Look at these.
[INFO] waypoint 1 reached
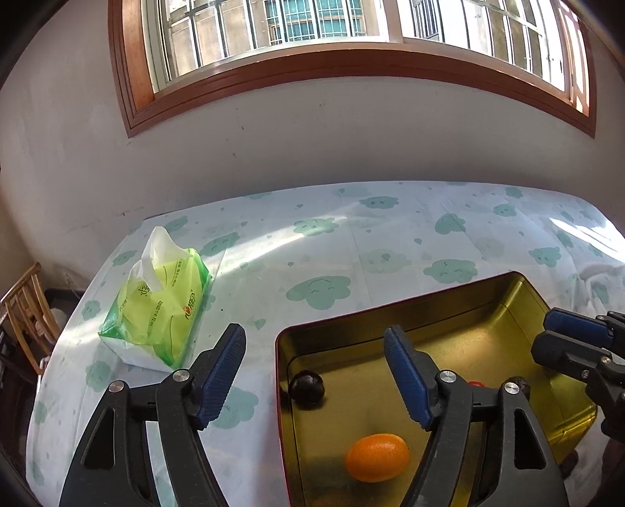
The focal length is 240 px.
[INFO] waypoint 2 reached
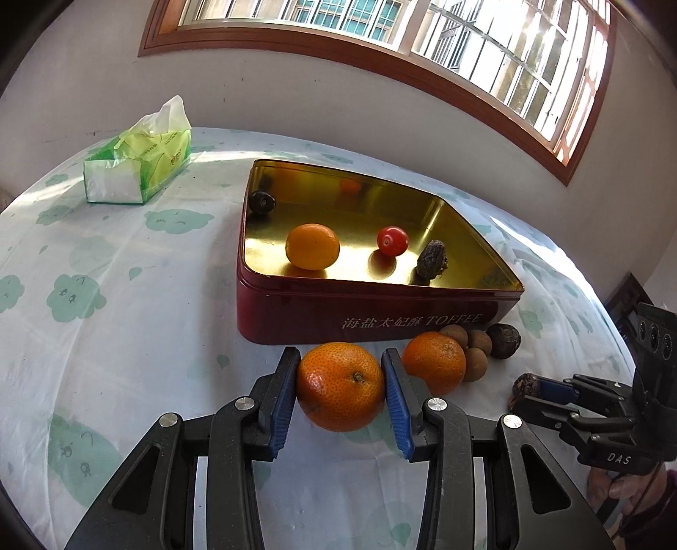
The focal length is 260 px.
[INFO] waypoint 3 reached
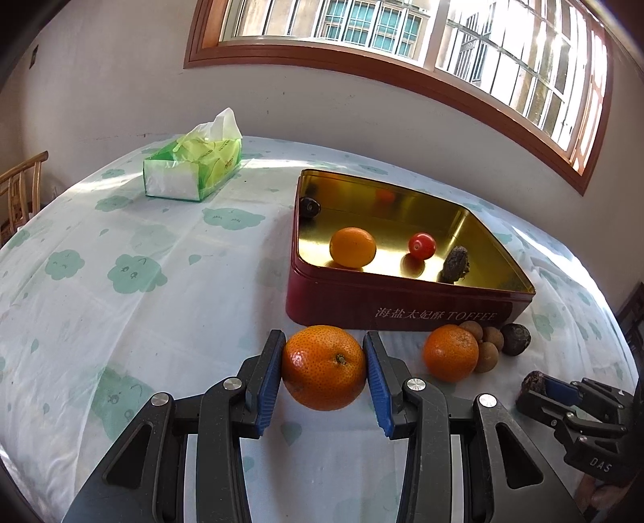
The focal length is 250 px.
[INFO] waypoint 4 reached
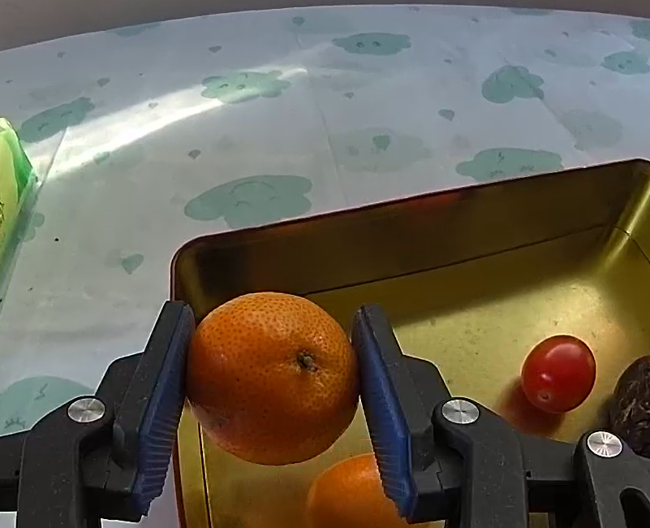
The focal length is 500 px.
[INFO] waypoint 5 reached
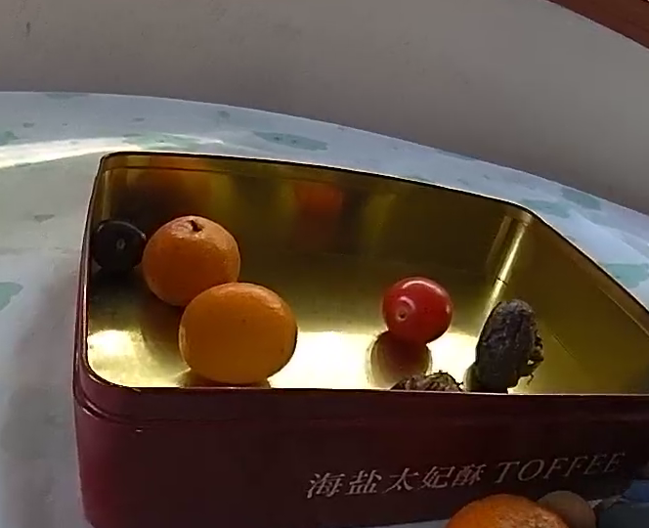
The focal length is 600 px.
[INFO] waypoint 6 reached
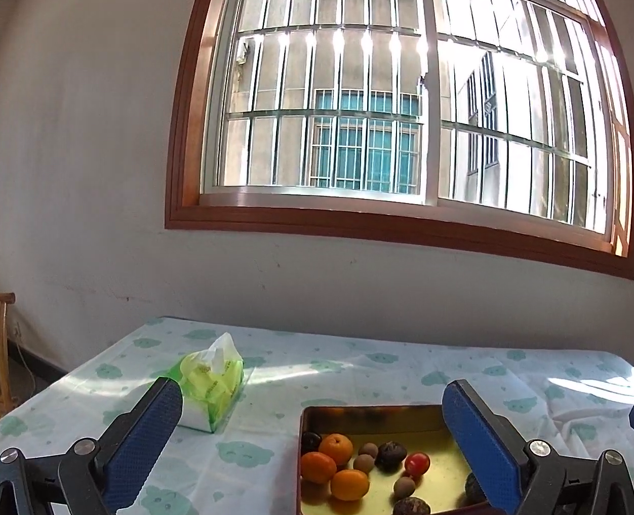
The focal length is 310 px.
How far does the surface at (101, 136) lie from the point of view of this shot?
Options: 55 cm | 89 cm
89 cm
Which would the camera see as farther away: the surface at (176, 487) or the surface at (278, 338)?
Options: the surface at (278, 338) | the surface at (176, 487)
the surface at (278, 338)
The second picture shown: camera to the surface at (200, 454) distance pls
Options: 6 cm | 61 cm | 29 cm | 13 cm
6 cm
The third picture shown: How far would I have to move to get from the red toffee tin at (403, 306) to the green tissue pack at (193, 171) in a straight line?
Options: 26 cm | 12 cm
26 cm
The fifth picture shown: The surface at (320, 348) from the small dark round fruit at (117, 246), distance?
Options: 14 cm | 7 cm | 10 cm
10 cm
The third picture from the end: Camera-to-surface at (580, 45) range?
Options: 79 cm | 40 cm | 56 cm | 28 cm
40 cm
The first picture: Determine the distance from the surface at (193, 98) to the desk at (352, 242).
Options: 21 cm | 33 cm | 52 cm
52 cm
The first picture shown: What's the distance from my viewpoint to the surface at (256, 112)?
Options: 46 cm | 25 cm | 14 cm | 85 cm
46 cm
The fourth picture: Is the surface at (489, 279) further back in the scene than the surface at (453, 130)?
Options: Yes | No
No
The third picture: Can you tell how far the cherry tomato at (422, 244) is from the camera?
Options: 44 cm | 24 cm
24 cm
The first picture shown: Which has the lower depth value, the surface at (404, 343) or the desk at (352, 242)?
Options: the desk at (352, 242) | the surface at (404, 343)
the surface at (404, 343)
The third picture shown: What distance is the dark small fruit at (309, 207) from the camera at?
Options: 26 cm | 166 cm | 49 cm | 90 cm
26 cm
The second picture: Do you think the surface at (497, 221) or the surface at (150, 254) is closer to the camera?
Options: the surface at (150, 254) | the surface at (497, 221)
the surface at (150, 254)
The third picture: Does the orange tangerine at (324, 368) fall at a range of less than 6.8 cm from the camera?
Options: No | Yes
No
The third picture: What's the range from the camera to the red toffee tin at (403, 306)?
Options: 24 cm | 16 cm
16 cm
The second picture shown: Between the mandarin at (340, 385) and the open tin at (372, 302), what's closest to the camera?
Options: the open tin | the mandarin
the mandarin
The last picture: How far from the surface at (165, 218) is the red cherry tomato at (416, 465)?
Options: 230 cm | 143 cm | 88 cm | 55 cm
88 cm
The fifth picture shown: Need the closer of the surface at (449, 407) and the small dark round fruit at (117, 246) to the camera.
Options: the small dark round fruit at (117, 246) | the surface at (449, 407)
the surface at (449, 407)
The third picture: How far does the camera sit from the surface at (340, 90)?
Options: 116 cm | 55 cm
55 cm
